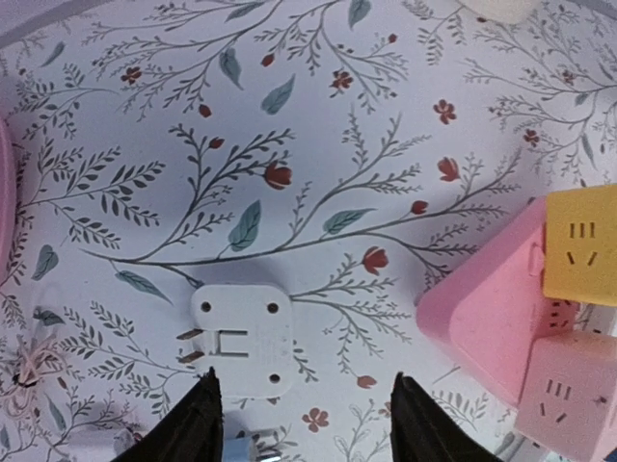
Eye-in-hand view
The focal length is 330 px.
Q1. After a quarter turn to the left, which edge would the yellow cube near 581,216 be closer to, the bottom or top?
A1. Top.

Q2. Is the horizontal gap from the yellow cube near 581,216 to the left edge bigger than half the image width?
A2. Yes.

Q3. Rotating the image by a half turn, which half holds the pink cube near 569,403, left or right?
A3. Left.

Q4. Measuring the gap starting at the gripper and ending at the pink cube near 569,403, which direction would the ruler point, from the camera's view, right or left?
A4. Right.

